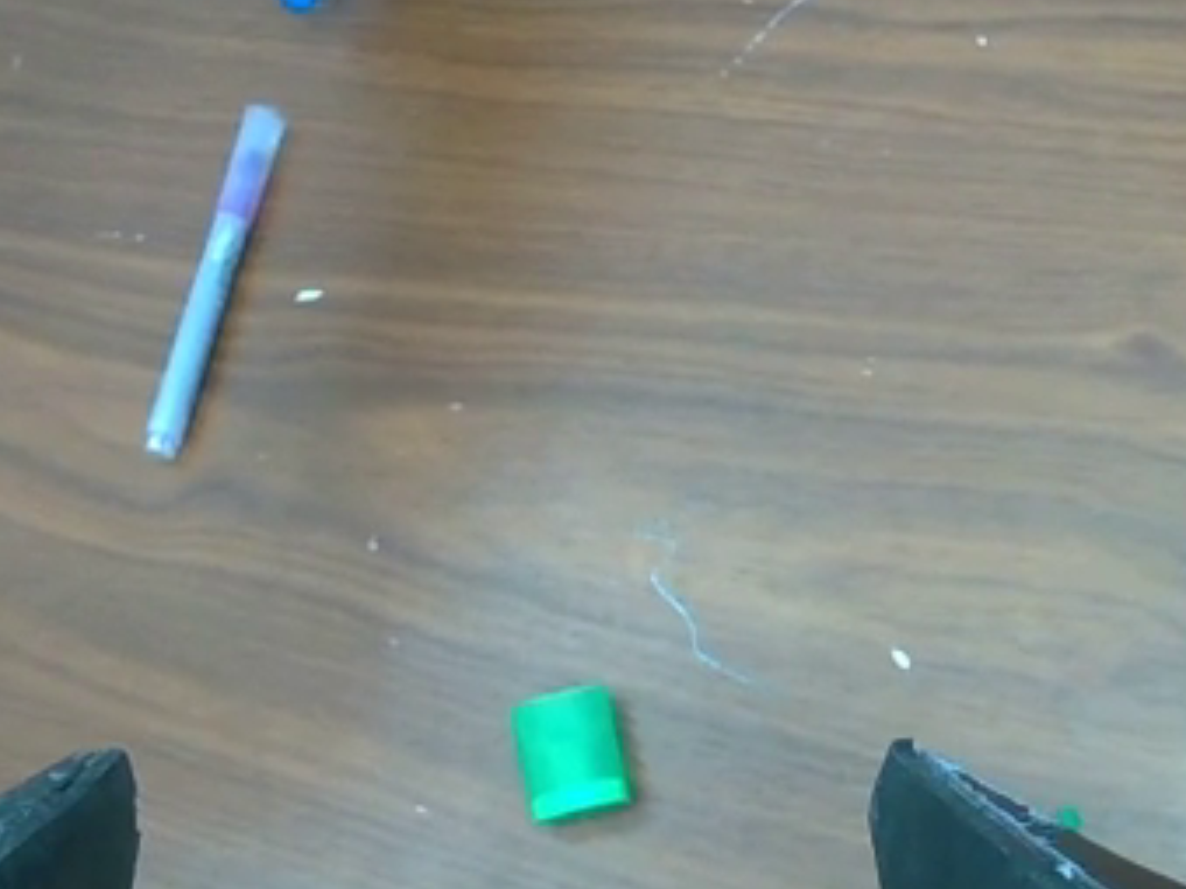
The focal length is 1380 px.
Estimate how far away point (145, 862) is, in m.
0.397
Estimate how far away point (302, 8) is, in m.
0.441
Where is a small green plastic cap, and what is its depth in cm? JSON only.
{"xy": [572, 754], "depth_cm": 34.7}
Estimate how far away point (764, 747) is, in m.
0.346
